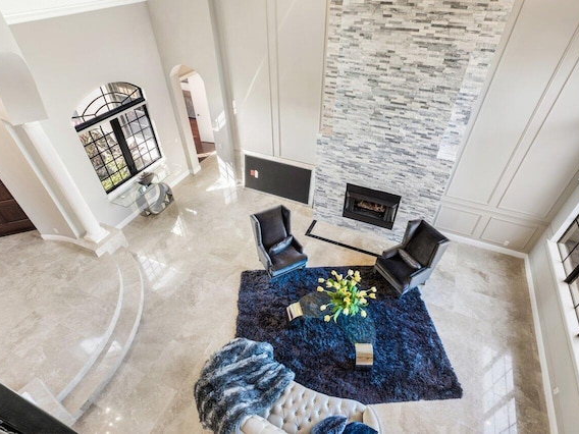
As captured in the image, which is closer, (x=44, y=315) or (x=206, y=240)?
(x=44, y=315)

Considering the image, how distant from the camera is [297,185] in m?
7.00

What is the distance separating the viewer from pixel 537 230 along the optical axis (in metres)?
5.36

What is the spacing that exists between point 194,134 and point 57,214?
5.40 meters

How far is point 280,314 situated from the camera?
4.89 meters

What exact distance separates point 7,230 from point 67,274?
5.85ft

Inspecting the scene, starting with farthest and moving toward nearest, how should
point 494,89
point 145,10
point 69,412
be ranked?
point 145,10 > point 494,89 > point 69,412

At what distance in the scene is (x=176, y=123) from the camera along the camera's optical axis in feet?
24.1

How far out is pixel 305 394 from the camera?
11.8 ft

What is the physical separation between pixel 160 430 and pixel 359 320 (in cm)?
290

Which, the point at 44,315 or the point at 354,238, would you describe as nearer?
the point at 44,315

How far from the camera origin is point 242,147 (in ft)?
23.9

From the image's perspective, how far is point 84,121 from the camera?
223 inches

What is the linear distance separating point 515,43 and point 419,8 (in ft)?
4.60

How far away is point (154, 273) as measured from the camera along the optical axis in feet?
18.4

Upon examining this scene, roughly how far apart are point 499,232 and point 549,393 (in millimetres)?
2670

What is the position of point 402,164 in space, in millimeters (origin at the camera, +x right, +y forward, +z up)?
(1897, 5303, 882)

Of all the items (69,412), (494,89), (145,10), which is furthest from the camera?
(145,10)

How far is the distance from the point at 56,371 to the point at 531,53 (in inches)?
289

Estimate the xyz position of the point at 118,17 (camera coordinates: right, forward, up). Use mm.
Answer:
(-2938, 5537, 3435)

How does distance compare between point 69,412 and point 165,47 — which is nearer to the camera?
point 69,412

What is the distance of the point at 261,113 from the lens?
21.4 ft

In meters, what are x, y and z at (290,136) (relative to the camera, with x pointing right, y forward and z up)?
(0.02, 6.50, 1.66)
